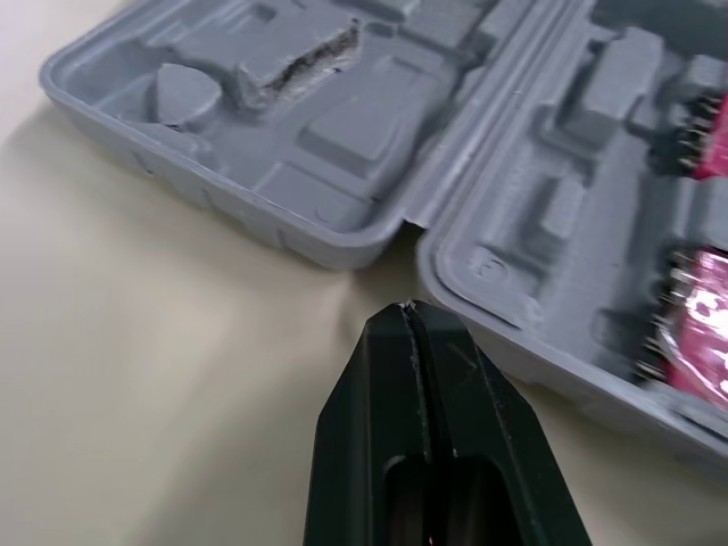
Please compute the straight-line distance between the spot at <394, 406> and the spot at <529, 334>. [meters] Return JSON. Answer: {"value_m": 0.051}
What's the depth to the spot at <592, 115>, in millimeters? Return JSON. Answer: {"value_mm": 145}
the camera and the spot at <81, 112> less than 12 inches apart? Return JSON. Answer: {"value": true}
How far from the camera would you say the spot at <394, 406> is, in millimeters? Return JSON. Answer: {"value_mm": 61}
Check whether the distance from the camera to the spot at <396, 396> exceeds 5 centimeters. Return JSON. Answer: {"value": true}
